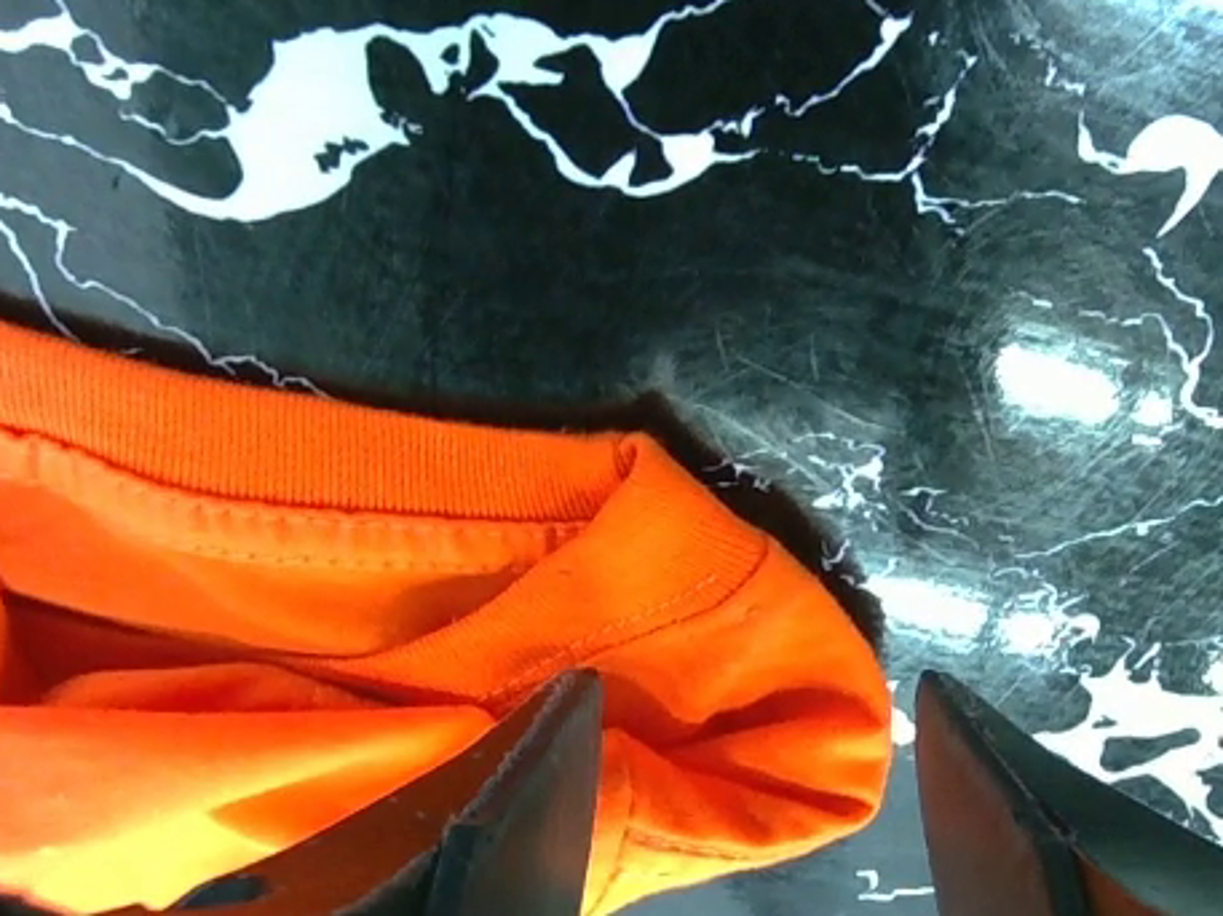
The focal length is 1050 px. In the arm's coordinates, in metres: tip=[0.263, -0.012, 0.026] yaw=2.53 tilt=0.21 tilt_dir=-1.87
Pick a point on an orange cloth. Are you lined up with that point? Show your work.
Orange cloth: pixel (226, 606)
Going straight down, the gripper lands at: (759, 663)
Error right in the picture ≈ -0.078 m
Error up in the picture ≈ 0.010 m
Picture right, in the arm's axes = (cos(yaw), sin(yaw)) = (cos(2.53), sin(2.53)) = (-0.819, 0.574)
Picture up, in the arm's axes = (-sin(yaw), cos(yaw)) = (-0.574, -0.819)
Move = error right × picture right + error up × picture up = -0.078 × (-0.819, 0.574) + 0.010 × (-0.574, -0.819) = (0.058, -0.053) m
Goal = tip + move = (0.263, -0.012) + (0.058, -0.053) = (0.321, -0.065) m
Distance to move = √(0.058² + (-0.053)²) = 0.079 m
Lined up (within 0.02 m)? 0.079 ≥ 0.02, so no
